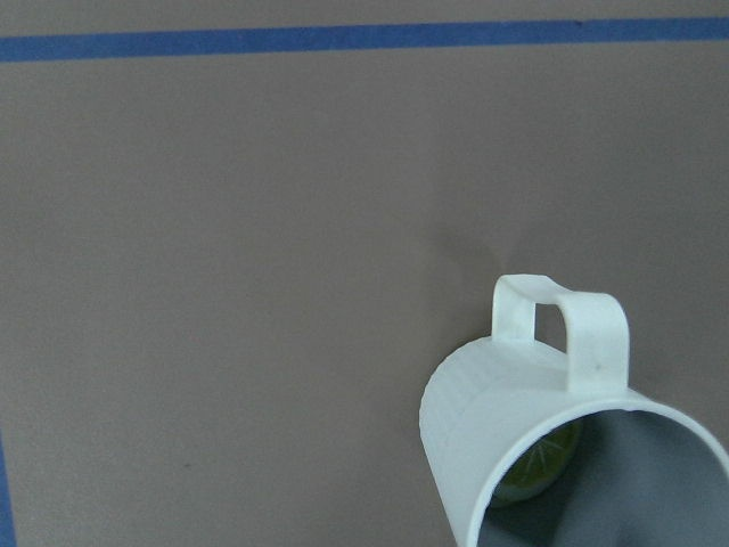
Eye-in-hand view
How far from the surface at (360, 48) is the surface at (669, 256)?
~0.159 m
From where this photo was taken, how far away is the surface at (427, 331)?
~0.228 m
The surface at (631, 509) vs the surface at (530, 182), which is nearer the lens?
The surface at (631, 509)
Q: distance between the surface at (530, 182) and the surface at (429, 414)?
~0.105 m
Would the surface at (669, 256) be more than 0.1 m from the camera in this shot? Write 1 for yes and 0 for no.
1
